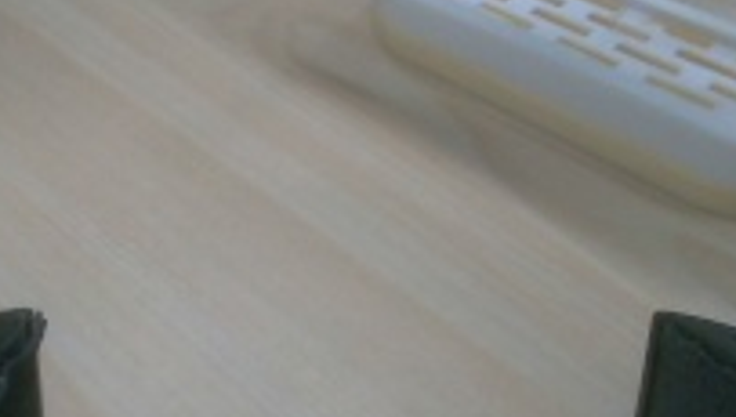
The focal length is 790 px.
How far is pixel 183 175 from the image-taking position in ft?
0.804

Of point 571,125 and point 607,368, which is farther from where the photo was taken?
point 571,125

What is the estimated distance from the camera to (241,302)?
0.211m

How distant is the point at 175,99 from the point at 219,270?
8.1cm

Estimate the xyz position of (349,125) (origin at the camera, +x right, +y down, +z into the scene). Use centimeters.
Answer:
(-0.7, -2.7, 26.3)

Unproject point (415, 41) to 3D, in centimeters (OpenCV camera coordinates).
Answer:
(1.5, -5.5, 27.7)

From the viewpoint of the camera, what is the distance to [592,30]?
0.276 meters

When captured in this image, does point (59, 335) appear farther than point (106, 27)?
No

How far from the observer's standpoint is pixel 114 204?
0.236 m

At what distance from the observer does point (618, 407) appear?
0.627 feet

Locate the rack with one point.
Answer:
[639,63]

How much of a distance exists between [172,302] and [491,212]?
0.095m

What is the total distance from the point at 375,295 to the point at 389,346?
0.055ft

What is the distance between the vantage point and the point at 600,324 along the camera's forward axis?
209 mm

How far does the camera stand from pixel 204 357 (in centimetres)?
19.8

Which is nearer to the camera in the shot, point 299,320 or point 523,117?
point 299,320

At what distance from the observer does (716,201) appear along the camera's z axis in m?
0.232

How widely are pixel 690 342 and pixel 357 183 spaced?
15.9cm
